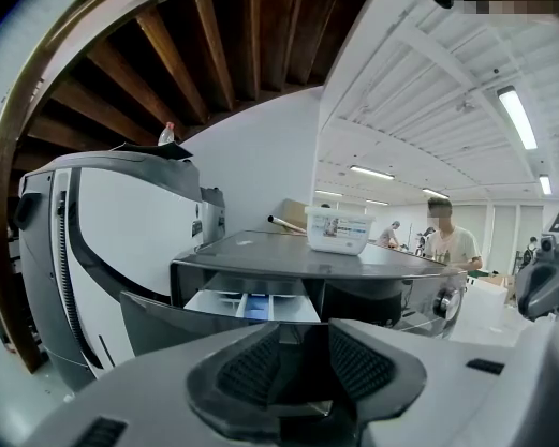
Could you estimate how far the spot at pixel (292, 188) is from the camera? Roughly is fine.
The spot at pixel (292, 188) sits 163 cm from the camera.
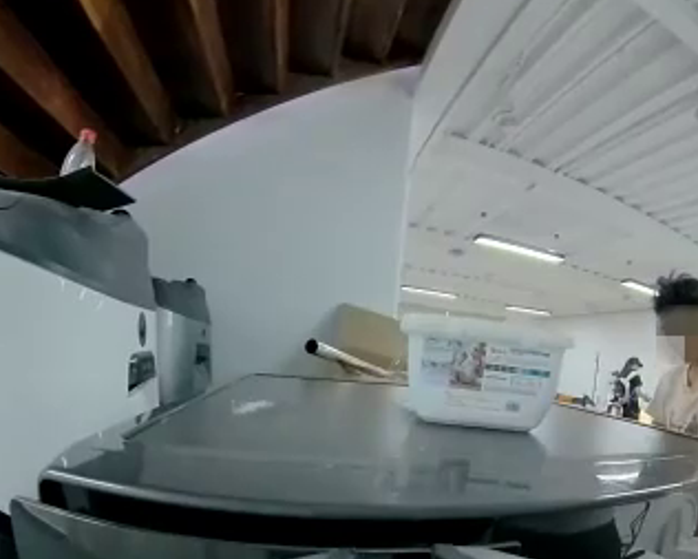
Could you estimate how far the spot at pixel (186, 431) is from the camera? Roughly is fine.
The spot at pixel (186, 431) sits 20 cm from the camera.
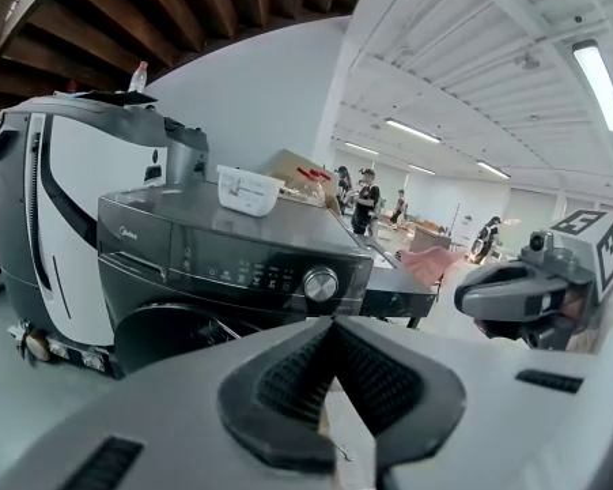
Could you estimate how far the spot at pixel (201, 290) is from the camera? Roughly is fine.
The spot at pixel (201, 290) sits 37 cm from the camera.
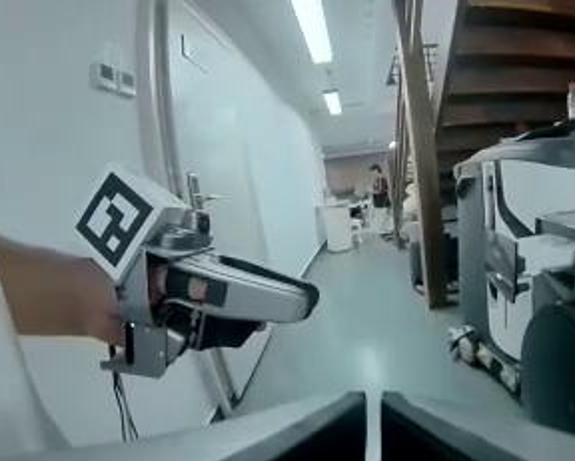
Could you estimate how far the spot at pixel (462, 188) is from the camera? Roughly is fine.
The spot at pixel (462, 188) sits 118 cm from the camera.
